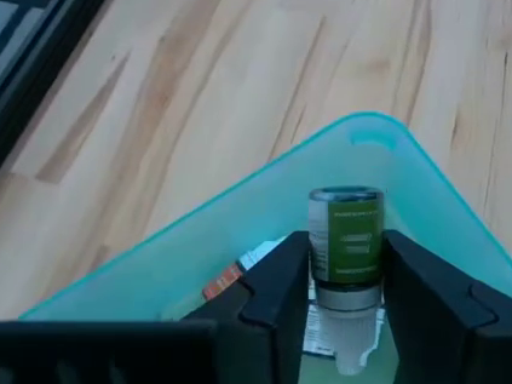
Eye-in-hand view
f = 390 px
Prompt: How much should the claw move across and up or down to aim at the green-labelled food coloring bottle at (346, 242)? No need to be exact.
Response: Correction is 0 cm left and 1 cm up.

